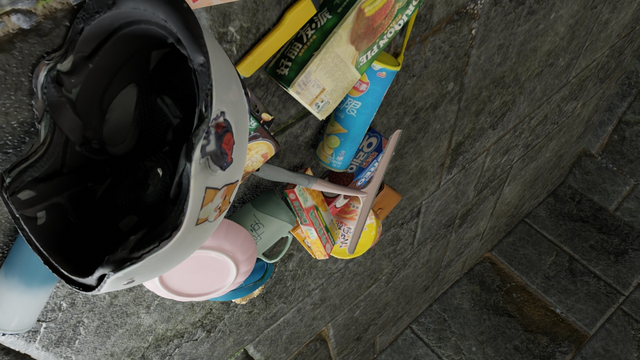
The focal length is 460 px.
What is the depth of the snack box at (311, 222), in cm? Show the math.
Edges: (293, 185), (326, 258)
Physical size across the view ≈ 14.9 cm
Size in the image = √((326 - 293)² + (258 - 185)²) = 80 px
Depth = focal length × physical size / size in the image = 460 × 14.9 / 80 = 85.7 cm
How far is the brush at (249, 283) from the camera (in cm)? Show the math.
Edges: (209, 300), (273, 264)
Physical size across the view ≈ 13.6 cm
Size in the image = √((273 - 209)² + (300 - 264)²) = 73 px
Depth = focal length × physical size / size in the image = 460 × 13.6 / 73 = 85.7 cm
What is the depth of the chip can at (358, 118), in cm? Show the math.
Edges: (385, 52), (326, 168)
Physical size across the view ≈ 22.3 cm
Size in the image = √((385 - 326)² + (168 - 52)²) = 130 px
Depth = focal length × physical size / size in the image = 460 × 22.3 / 130 = 78.9 cm
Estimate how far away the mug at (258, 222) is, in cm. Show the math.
Edges: (245, 203), (283, 255)
Physical size across the view ≈ 11.1 cm
Size in the image = √((283 - 245)² + (255 - 203)²) = 64 px
Depth = focal length × physical size / size in the image = 460 × 11.1 / 64 = 79.8 cm
